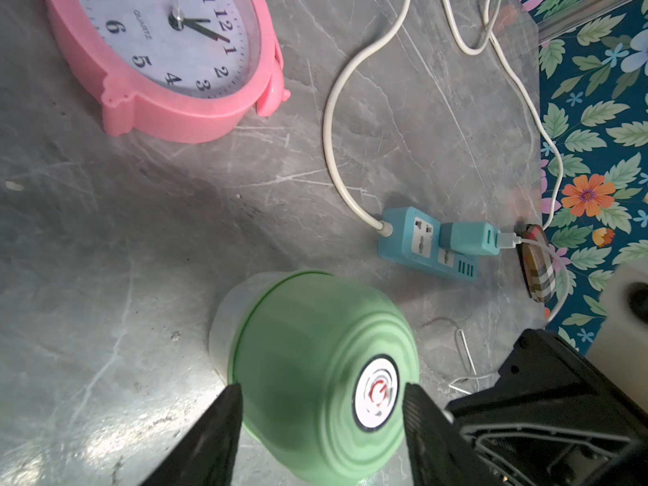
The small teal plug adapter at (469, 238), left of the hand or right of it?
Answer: right
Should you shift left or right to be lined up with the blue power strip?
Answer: right
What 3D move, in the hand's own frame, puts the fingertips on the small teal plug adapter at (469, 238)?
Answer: 0.143 m to the right, 0.031 m down and 0.184 m forward
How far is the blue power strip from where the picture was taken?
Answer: 0.266 m
